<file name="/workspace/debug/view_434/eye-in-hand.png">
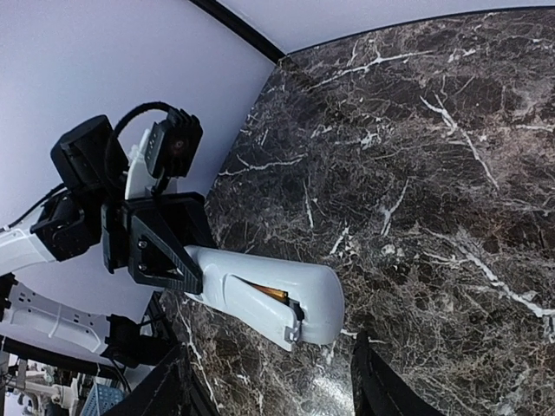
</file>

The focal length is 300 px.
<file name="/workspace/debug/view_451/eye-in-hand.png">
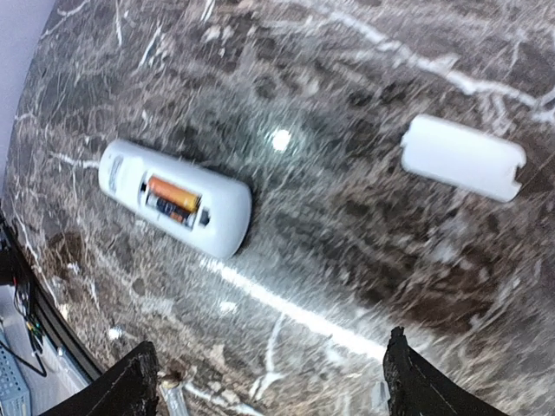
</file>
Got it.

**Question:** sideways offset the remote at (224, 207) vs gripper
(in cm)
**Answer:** My estimate is 2.5 cm left.

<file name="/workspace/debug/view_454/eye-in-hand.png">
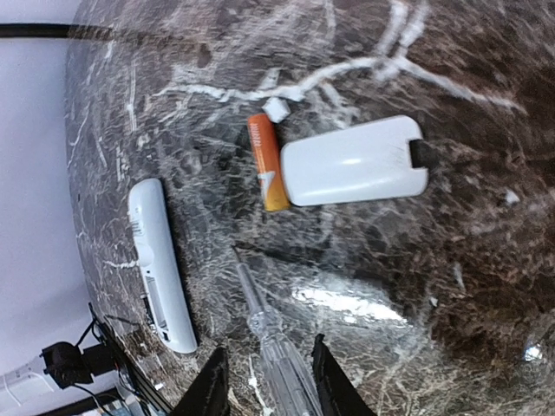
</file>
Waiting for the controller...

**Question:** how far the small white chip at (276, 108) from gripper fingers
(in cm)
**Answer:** Looks like 10.0 cm.

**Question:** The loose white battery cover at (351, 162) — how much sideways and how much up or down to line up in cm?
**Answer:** Jog 3.0 cm right and 5.7 cm up.

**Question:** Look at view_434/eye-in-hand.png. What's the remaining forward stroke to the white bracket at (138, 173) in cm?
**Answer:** 16.1 cm more.

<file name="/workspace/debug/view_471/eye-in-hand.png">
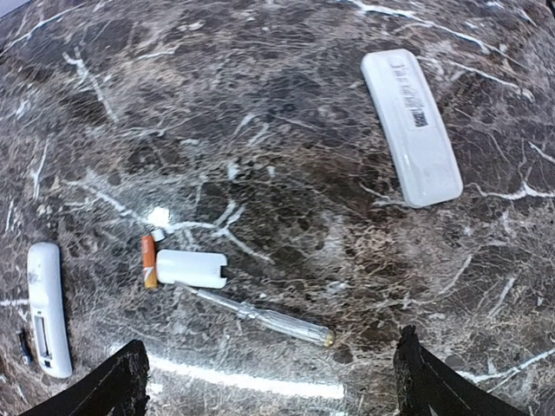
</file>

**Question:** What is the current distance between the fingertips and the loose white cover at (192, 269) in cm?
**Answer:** roughly 14.6 cm

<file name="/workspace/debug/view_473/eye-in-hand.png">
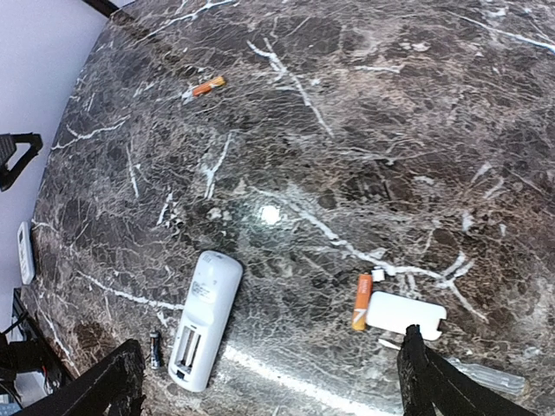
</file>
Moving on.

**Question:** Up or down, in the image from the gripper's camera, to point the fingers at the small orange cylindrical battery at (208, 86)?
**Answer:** Move up in the image.

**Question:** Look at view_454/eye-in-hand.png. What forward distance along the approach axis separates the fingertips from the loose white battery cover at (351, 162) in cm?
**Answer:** Looks like 4.1 cm.

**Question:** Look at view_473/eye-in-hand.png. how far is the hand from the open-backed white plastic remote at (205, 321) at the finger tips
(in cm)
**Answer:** Something like 16.9 cm.

